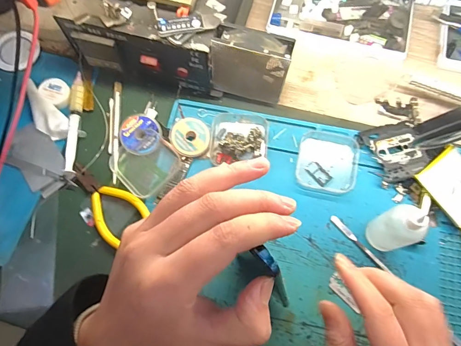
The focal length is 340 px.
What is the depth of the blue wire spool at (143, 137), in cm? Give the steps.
Opposite edges: (118, 134), (162, 134)
Real size ~ 4.9 cm
Size in pixels = 162 - 118 = 44 px
Distance from the camera = focal length * real size / size in pixels = 340 * 4.9 / 44 = 37.9 cm
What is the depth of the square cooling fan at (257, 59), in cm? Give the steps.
Opposite edges: (209, 53), (287, 72)
Real size ~ 8.9 cm
Size in pixels = sqrt((287 - 209)**2 + (72 - 53)**2) = 80 px
Distance from the camera = focal length * real size / size in pixels = 340 * 8.9 / 80 = 37.8 cm
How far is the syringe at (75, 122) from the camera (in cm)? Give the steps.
Opposite edges: (79, 71), (69, 172)
Real size ~ 11.6 cm
Size in pixels = sqrt((79 - 69)**2 + (172 - 71)**2) = 101 px
Distance from the camera = focal length * real size / size in pixels = 340 * 11.6 / 101 = 39.0 cm
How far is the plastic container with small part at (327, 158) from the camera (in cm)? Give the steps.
Opposite edges: (297, 157), (357, 169)
Real size ~ 6.8 cm
Size in pixels = sqrt((357 - 297)**2 + (169 - 157)**2) = 61 px
Distance from the camera = focal length * real size / size in pixels = 340 * 6.8 / 61 = 37.9 cm
